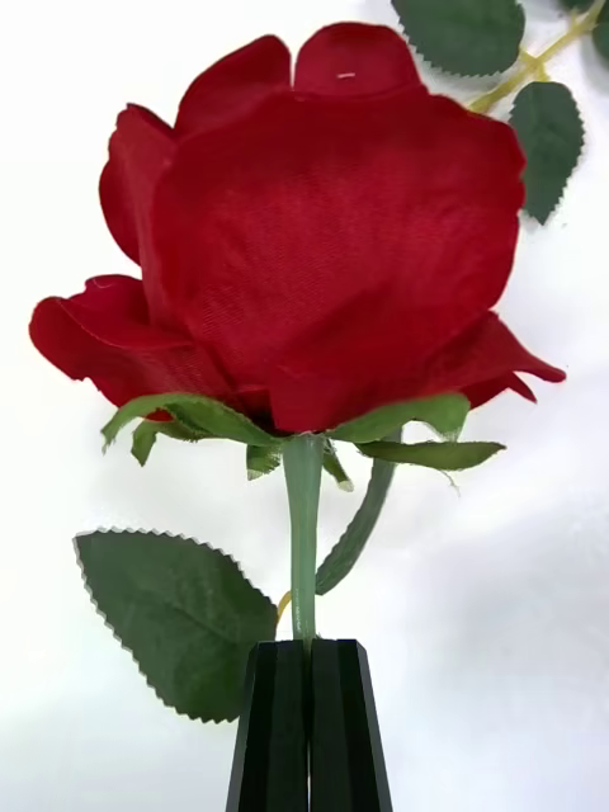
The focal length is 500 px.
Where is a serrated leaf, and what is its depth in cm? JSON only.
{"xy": [551, 131], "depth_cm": 17.5}
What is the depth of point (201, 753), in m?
0.225
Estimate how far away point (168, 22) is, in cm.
18.0
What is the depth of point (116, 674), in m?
0.221
